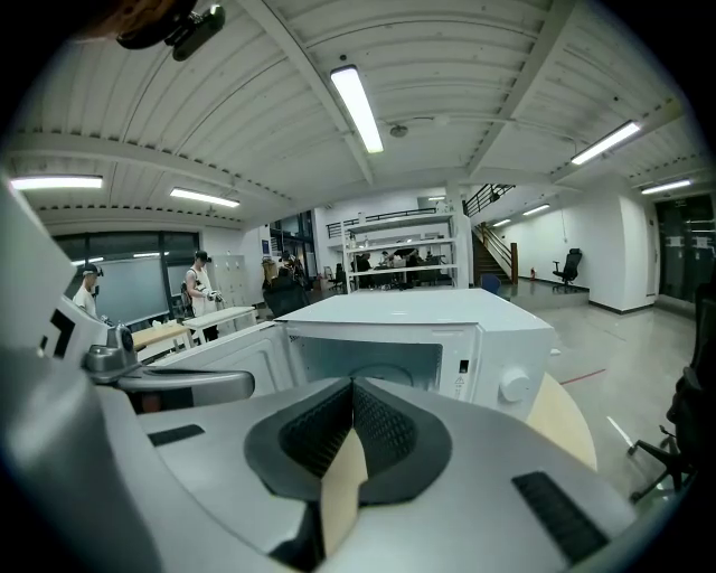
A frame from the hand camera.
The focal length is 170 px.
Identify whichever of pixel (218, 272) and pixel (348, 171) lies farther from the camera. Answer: pixel (218, 272)
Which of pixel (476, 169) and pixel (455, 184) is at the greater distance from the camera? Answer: pixel (455, 184)
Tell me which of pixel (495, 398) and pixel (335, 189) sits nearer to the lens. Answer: pixel (495, 398)
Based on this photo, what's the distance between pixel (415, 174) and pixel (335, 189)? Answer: ~1.66 m
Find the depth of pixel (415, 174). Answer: ~2.71 m
